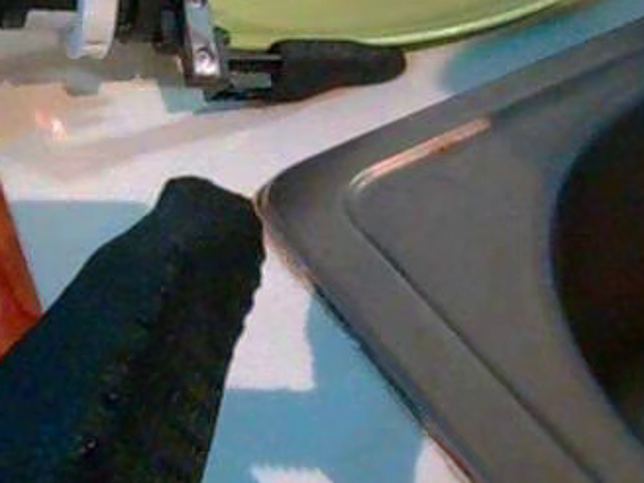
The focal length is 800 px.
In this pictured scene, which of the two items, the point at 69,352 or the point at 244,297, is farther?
the point at 244,297

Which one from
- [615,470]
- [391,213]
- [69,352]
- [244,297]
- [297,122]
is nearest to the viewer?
[69,352]

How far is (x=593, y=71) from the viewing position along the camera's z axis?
0.27 metres

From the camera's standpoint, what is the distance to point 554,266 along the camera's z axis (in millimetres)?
216

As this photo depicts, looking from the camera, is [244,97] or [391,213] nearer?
[391,213]

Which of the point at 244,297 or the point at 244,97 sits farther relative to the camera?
the point at 244,97

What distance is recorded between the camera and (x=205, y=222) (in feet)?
0.31

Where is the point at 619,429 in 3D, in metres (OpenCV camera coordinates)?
(0.065, 0.041, 0.171)

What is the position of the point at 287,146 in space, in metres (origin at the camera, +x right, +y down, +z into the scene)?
(-0.012, -0.033, 0.273)

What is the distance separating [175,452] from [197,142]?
21.4 centimetres

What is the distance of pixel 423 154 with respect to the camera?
0.25m

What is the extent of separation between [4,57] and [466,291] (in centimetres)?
26.4

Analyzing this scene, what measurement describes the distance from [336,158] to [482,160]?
1.86 inches

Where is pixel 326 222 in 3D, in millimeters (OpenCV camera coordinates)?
(1, -6, 234)

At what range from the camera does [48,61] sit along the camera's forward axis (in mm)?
356

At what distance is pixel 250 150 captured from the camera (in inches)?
10.83

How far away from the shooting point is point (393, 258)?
0.22 metres

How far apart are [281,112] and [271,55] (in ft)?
0.07

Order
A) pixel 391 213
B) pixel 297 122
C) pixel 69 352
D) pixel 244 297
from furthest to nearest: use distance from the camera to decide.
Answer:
1. pixel 297 122
2. pixel 391 213
3. pixel 244 297
4. pixel 69 352

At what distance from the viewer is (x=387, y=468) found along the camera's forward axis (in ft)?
0.58

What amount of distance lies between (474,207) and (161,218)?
0.501 feet

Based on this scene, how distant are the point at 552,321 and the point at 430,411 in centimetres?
4.0

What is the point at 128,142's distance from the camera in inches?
11.57
